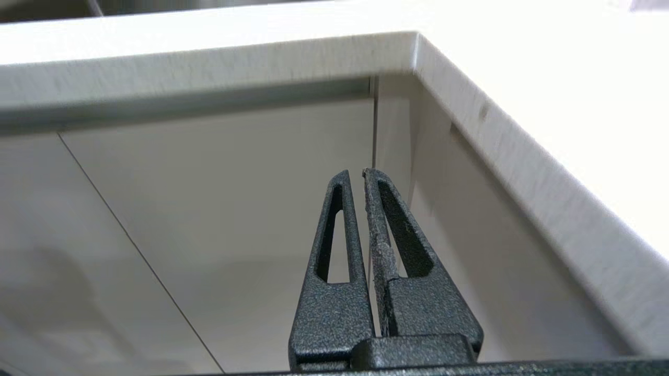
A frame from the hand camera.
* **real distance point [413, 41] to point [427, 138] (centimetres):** 10.2
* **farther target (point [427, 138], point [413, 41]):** point [427, 138]
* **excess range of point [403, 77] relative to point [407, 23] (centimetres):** 4.4
